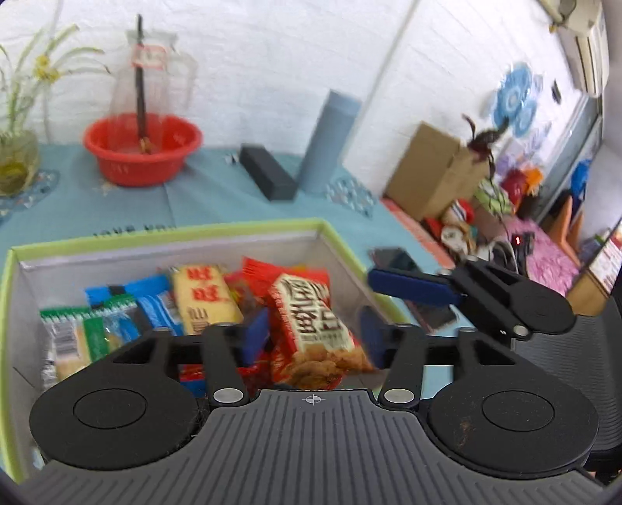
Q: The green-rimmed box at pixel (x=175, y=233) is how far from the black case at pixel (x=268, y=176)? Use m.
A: 0.264 meters
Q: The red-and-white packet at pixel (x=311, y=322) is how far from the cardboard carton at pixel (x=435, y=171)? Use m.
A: 0.688 meters
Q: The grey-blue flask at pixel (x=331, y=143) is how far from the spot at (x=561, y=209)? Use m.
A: 2.846 meters
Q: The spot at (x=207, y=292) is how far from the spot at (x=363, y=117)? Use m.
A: 0.599 meters
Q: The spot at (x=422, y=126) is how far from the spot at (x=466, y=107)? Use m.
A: 0.229 meters
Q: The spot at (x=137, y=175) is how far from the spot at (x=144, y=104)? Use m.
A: 0.116 meters
